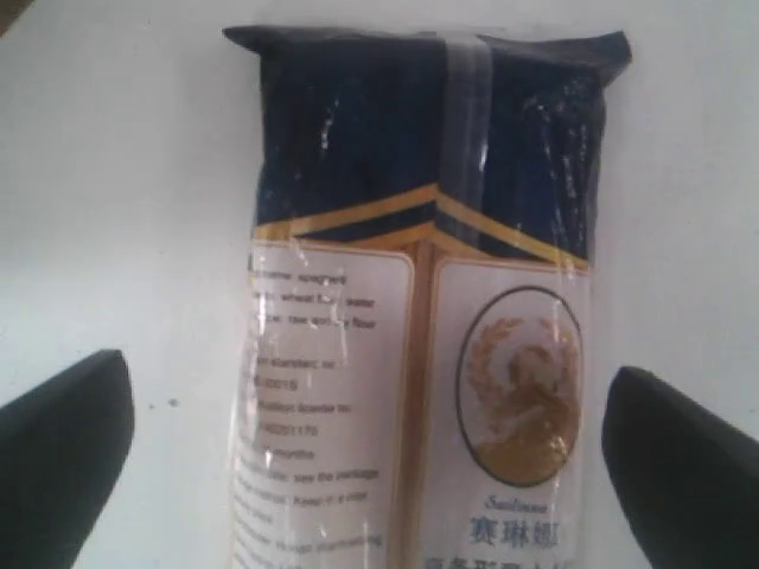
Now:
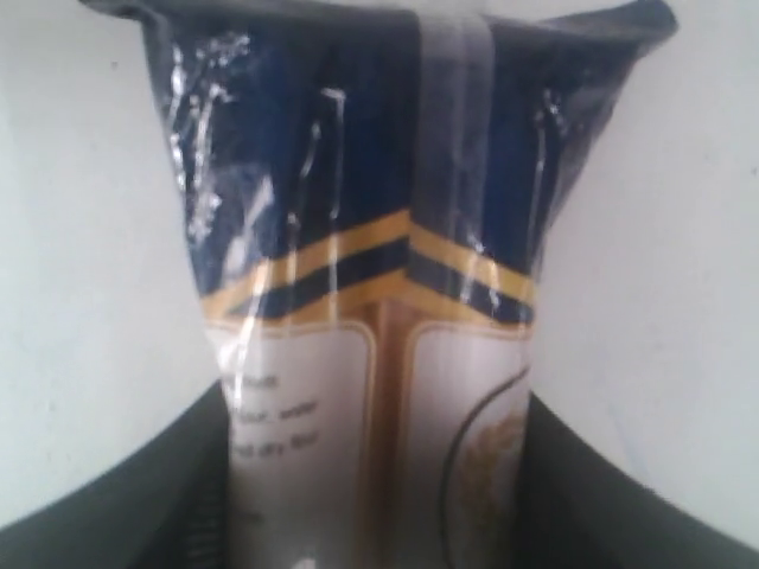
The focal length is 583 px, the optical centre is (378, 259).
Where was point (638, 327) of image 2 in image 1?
[741, 393]
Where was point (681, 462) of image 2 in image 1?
out of view
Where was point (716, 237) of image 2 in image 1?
out of view
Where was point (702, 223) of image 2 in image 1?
out of view
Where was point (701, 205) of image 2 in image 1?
out of view
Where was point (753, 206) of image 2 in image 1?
out of view
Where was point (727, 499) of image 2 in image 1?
out of view
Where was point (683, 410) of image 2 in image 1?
out of view
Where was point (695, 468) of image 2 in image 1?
out of view
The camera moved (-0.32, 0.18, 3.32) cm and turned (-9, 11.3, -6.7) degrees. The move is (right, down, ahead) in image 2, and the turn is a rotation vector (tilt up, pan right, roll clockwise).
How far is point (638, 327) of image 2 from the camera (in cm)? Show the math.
Match in image 1: (741, 393)
Lens distortion: small
Without the rotation = (741, 393) rotated by (9, -11.3, 6.7) degrees = (580, 322)
Parallax in x = 580 − 638 = -58 px
Pixels from centre = 580 − 378 = 202 px
Depth = (focal length × move right − pixels from centre × move ahead) / parallax = (583 × (-0.32) − 202 × 3.32) / (-58) = (-186.56 − 670.64) / (-58) = -857.2 / (-58) = 14.8 cm
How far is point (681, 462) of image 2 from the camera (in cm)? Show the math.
Match in image 1: out of view, so can't triangulate
Estimated depth ≈ 15.1 cm
